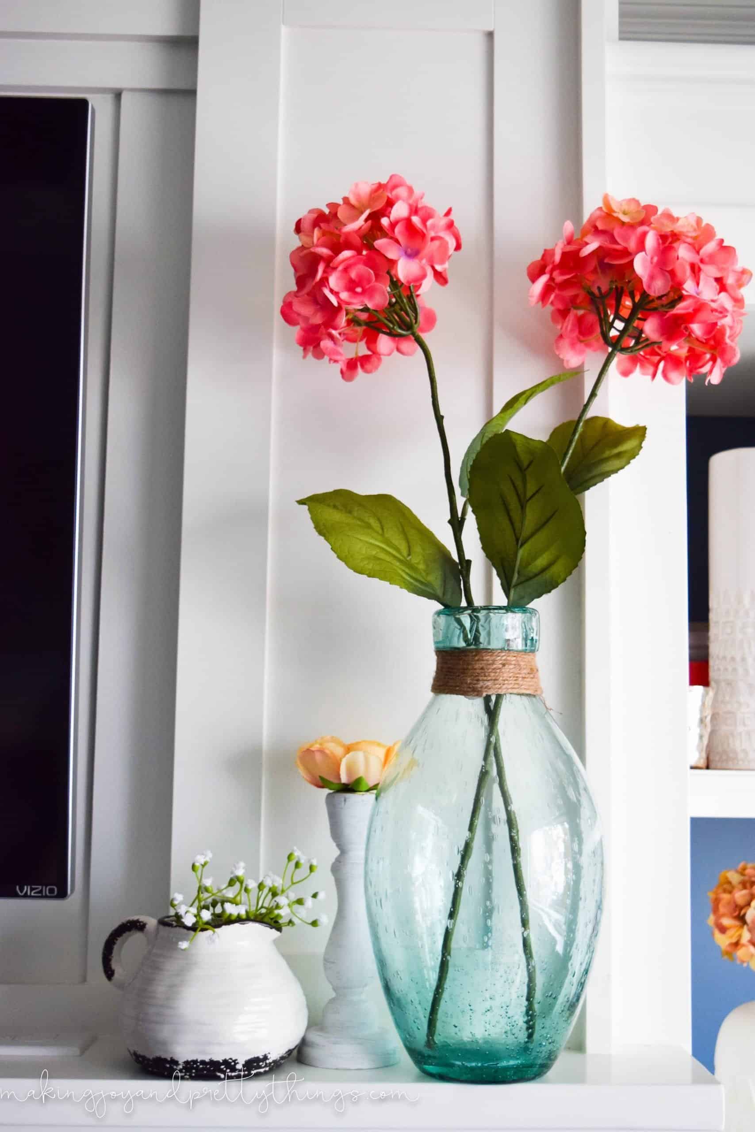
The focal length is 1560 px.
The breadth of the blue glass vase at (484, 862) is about 7.0 inches.
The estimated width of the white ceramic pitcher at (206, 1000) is 6.2 inches.
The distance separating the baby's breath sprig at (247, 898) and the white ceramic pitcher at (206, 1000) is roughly 4.1 inches.
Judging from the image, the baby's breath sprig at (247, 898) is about 4.7 inches long.
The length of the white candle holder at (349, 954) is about 8.7 inches.
